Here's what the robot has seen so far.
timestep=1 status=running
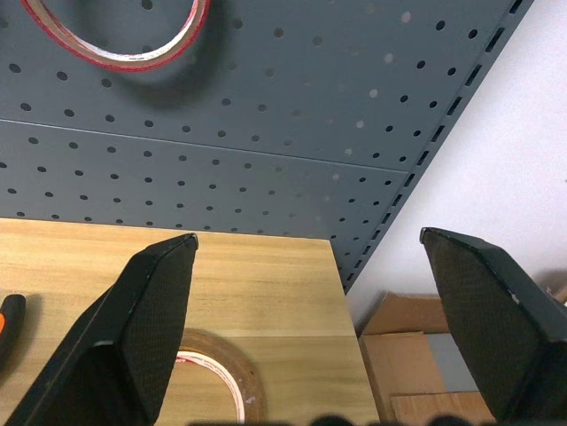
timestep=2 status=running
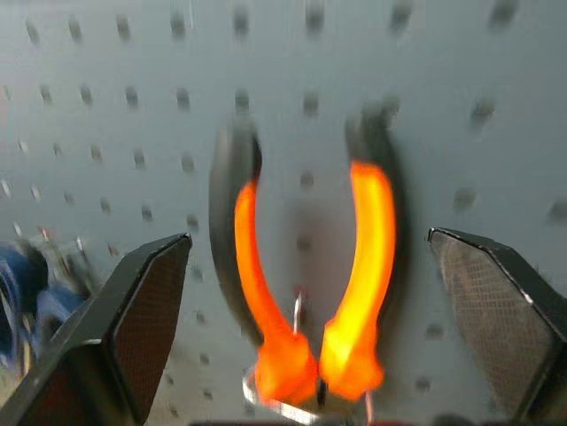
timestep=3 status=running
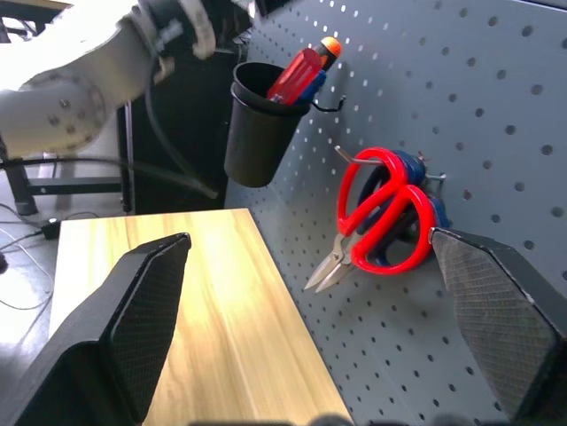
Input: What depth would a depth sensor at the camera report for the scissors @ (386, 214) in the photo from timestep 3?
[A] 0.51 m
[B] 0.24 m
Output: [B] 0.24 m
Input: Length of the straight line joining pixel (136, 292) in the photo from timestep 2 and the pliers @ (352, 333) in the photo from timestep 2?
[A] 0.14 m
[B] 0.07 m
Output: [B] 0.07 m
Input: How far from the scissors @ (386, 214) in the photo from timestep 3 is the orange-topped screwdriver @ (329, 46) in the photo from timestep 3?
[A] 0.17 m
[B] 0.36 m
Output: [A] 0.17 m
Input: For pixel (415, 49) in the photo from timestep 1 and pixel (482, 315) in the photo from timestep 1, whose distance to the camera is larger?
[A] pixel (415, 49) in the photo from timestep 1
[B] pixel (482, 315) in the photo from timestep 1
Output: [A] pixel (415, 49) in the photo from timestep 1
